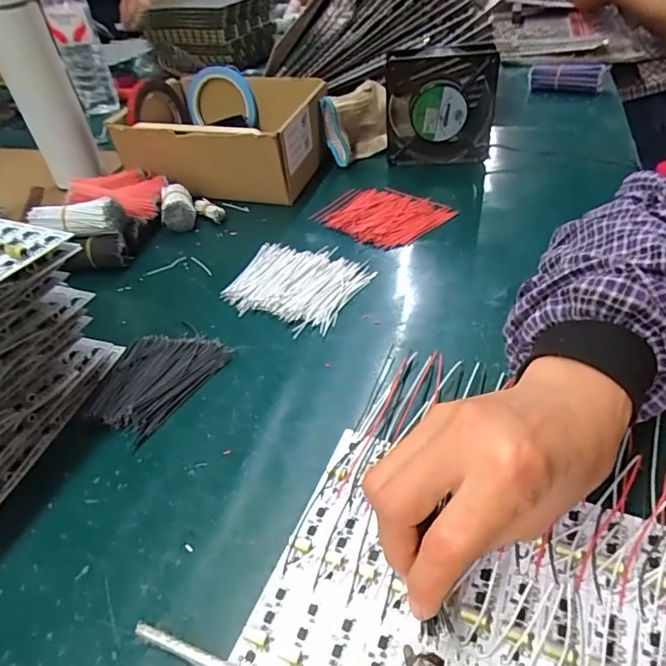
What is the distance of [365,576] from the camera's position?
23.9 centimetres

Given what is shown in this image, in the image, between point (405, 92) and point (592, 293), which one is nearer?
point (592, 293)

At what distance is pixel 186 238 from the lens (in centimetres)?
52.7

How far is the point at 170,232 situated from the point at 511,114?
20.00 inches

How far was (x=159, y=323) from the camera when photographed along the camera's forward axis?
1.362ft

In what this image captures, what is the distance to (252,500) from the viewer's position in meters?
0.283

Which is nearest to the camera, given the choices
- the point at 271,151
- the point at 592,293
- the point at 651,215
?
the point at 592,293

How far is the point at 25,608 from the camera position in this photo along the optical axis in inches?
9.75

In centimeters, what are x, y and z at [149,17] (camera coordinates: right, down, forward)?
(-44.3, -76.2, 116.7)

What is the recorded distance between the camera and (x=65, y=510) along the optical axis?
28.9 centimetres

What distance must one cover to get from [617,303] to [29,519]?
0.353 m

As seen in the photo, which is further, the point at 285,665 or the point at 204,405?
the point at 204,405

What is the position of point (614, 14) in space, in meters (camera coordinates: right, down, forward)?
(0.559, -0.633, 0.963)

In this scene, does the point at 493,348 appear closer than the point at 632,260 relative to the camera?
No

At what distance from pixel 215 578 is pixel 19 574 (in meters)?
0.109

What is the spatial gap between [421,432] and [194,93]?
653 millimetres

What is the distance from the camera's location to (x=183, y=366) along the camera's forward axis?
0.365 meters

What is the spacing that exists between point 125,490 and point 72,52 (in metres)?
0.912

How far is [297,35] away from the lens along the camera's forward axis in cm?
68.5

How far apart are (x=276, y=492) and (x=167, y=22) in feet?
4.066

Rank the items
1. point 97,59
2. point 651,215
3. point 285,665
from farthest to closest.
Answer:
point 97,59
point 651,215
point 285,665

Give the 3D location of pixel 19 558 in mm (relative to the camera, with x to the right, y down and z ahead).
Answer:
(-173, 125, 268)

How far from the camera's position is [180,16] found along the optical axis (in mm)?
1099
